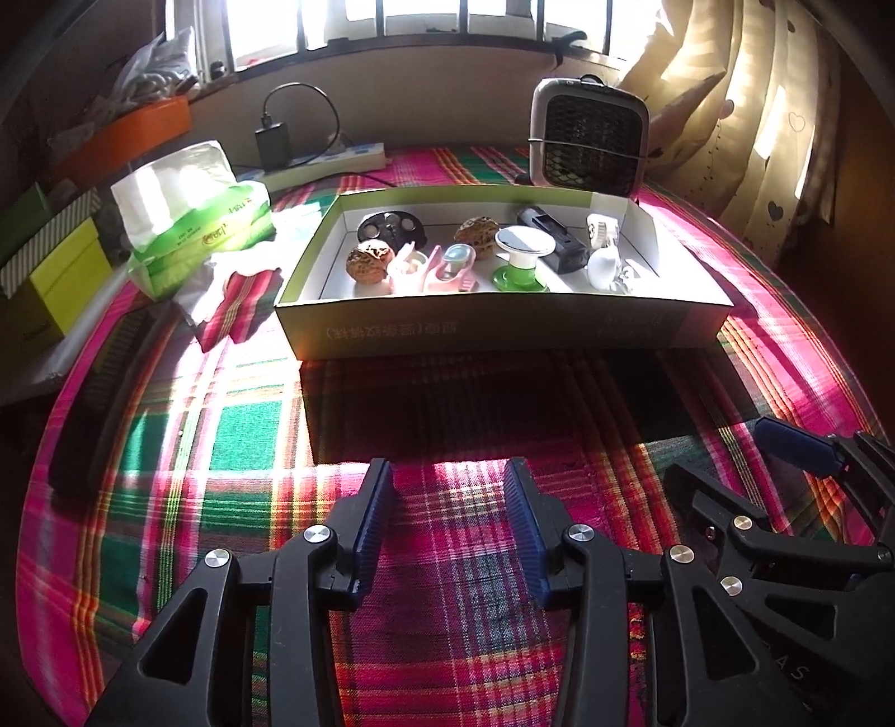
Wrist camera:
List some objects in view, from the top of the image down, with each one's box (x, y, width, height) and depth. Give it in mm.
1. small space heater: [529, 75, 120, 122], 242 mm
2. black power adapter: [255, 114, 37, 57], 337 mm
3. white power strip: [239, 143, 147, 51], 367 mm
4. green tissue pack: [128, 182, 147, 118], 228 mm
5. shallow cardboard box: [276, 185, 456, 174], 139 mm
6. black round object: [357, 211, 70, 42], 216 mm
7. green and white toy: [492, 226, 63, 66], 171 mm
8. pink plastic toy: [387, 242, 53, 53], 184 mm
9. pink plastic toy: [423, 243, 54, 50], 179 mm

